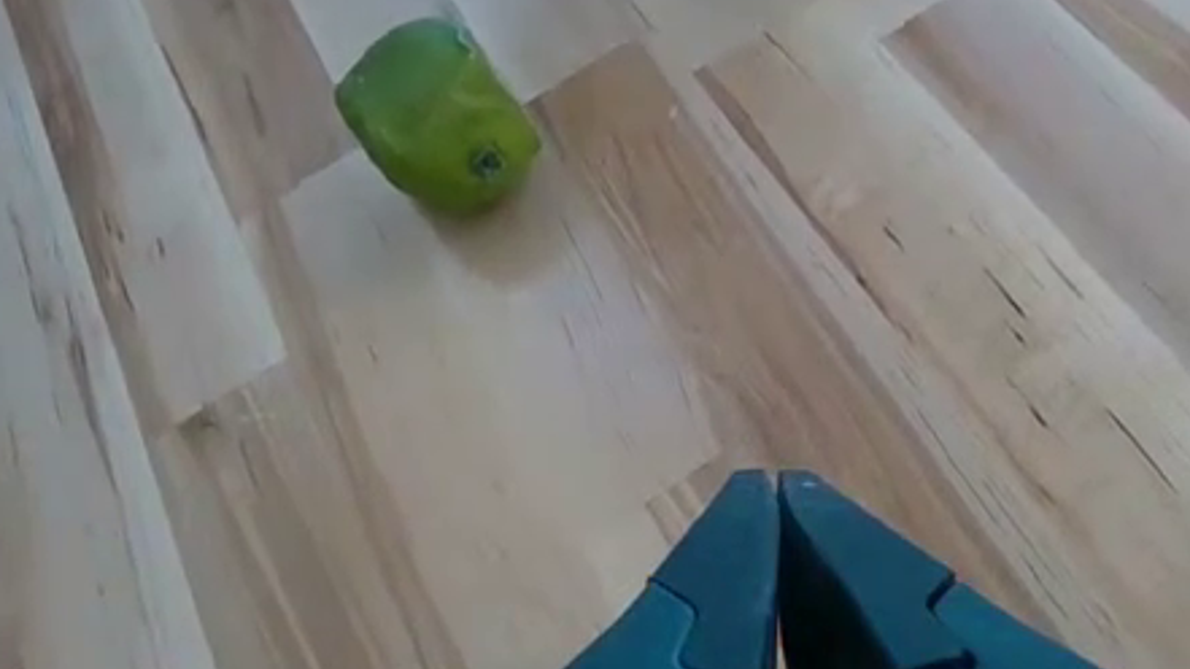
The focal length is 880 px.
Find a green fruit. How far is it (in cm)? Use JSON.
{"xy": [433, 114], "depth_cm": 20.3}
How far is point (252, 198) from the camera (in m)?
0.252
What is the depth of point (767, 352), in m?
0.208
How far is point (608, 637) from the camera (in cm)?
6.4
